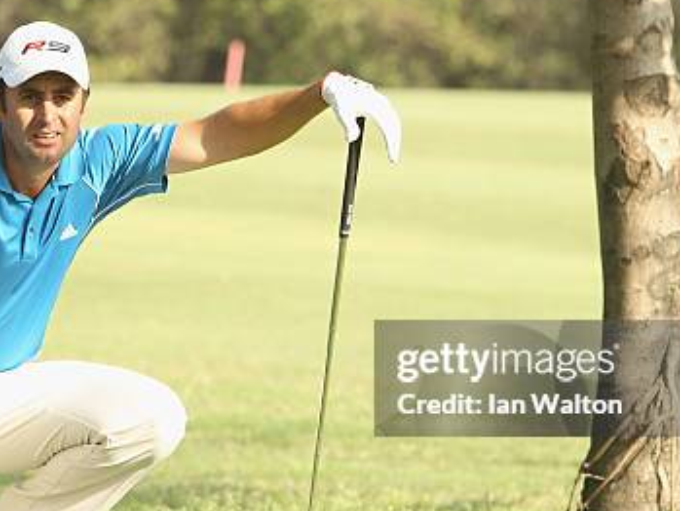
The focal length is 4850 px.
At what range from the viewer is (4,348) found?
1319 cm

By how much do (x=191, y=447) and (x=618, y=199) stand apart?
9.57m

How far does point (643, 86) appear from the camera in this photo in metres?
16.2

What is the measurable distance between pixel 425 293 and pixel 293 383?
549 cm

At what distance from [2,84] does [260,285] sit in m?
24.3

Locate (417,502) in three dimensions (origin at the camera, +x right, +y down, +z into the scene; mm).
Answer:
(341, 1078, 21228)

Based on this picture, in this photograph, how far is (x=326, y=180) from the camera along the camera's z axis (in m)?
47.0

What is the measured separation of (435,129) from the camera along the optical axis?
5199 cm

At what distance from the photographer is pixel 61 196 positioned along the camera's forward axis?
13.1 m

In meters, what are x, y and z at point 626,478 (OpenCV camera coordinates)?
(0.97, 0.75, 16.41)

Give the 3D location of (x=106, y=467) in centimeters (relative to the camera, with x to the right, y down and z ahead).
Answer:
(-64, 57, 1318)

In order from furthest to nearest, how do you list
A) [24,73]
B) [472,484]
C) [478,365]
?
[472,484] → [478,365] → [24,73]

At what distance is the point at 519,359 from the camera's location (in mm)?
15222

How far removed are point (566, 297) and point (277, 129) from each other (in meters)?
21.0

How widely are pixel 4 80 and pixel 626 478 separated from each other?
4.21m

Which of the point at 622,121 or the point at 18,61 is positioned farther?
the point at 622,121

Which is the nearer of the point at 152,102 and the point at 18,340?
the point at 18,340

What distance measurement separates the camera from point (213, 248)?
134 feet

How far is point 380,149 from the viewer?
4910 centimetres

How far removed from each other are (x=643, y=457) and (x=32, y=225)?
4061mm

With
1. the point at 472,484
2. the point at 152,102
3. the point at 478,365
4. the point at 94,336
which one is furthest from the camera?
the point at 152,102

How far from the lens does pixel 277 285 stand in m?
37.1

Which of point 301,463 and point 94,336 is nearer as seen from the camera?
point 301,463
